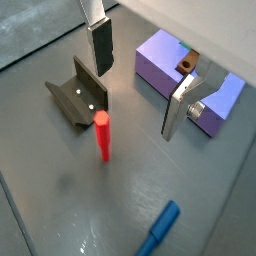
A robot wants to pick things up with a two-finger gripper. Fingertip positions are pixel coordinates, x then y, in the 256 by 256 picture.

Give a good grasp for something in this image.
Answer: [[89, 135], [116, 130]]

